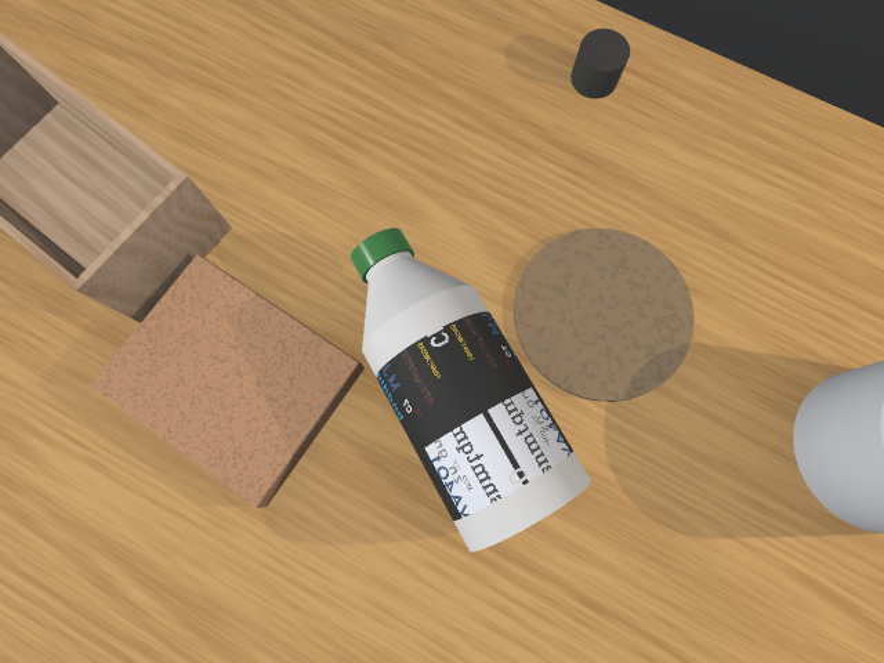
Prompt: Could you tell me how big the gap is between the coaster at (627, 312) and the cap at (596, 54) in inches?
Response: 3.4

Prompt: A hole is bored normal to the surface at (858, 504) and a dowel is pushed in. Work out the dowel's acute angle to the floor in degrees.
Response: 1

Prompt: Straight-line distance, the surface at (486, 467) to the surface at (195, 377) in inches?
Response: 6.2

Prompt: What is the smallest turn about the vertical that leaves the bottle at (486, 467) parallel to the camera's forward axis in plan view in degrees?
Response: 29

